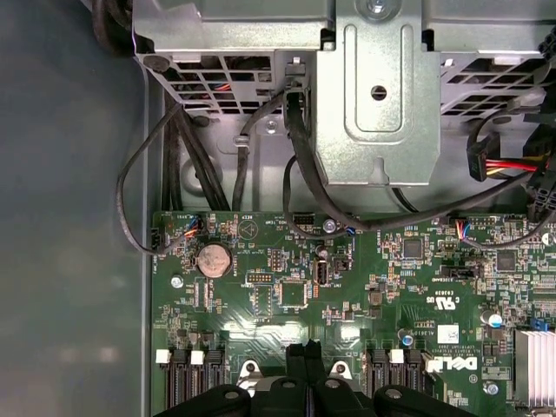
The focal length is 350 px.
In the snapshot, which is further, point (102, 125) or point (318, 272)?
point (318, 272)

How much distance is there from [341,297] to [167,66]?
15.9 centimetres

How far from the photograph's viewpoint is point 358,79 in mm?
132

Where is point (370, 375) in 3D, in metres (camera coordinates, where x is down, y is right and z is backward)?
(0.098, 0.057, -0.207)

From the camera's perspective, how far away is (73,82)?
137 millimetres

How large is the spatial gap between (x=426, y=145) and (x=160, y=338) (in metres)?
0.186

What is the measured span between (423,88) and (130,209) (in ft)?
0.513

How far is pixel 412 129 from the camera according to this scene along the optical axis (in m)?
0.132

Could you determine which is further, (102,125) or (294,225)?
(294,225)

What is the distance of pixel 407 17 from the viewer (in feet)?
0.433

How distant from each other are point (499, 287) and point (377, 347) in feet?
0.275

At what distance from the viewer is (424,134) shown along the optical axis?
132 millimetres

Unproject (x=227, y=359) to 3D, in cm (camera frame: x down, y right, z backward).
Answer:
(9.1, -3.1, -21.3)

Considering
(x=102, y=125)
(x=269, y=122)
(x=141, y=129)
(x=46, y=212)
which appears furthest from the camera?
(x=269, y=122)

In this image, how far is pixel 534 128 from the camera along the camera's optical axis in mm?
221

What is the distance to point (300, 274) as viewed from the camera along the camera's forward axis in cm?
21.3

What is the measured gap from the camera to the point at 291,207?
0.225 m

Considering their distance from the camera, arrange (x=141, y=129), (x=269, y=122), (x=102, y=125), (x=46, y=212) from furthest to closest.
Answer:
(x=269, y=122)
(x=141, y=129)
(x=102, y=125)
(x=46, y=212)

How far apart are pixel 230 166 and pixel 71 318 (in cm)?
13.1

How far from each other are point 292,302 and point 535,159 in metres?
0.147

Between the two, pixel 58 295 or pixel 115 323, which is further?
pixel 115 323

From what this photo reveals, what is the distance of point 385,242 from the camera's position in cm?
21.3

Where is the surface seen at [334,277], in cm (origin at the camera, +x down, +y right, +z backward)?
(3.9, 3.5, -21.3)
